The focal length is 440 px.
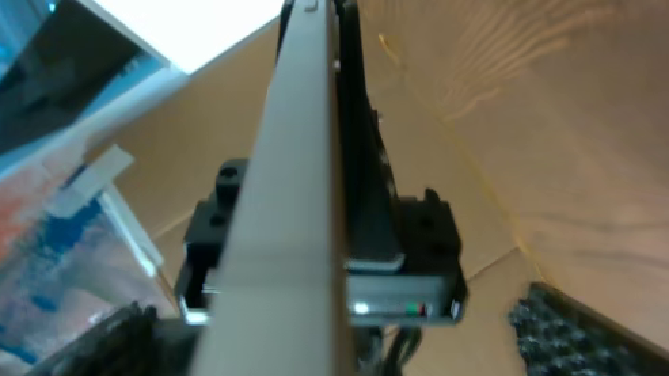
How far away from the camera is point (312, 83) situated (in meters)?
0.096

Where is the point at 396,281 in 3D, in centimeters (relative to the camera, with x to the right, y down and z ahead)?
(1.8, 2.7, 13.0)

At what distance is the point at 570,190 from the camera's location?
0.524 meters

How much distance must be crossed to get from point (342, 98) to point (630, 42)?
0.960ft

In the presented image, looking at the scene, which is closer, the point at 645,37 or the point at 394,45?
the point at 645,37

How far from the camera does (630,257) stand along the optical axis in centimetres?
49.5

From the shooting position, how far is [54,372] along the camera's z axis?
0.066 meters

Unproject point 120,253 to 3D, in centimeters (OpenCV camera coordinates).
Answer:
(-39.9, 12.1, 80.9)

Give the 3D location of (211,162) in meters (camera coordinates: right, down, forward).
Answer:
(-0.231, -0.048, 0.814)

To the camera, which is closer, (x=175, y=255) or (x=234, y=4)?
(x=234, y=4)

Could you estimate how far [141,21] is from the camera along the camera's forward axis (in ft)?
2.122

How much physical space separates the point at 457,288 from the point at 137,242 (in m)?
0.785

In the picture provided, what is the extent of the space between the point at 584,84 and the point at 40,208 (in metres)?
0.892

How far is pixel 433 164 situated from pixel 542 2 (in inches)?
18.43

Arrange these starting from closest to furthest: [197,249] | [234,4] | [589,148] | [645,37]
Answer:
[197,249], [645,37], [589,148], [234,4]

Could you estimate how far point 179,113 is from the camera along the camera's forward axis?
2.682ft

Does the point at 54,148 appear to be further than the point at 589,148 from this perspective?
Yes

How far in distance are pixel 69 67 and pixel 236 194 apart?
78.2cm

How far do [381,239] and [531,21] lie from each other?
0.352 m

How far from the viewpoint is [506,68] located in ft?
1.585

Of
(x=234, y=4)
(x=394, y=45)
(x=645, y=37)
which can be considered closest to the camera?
(x=645, y=37)

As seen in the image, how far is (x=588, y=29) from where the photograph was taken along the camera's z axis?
1.098 feet

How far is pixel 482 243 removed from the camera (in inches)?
32.28
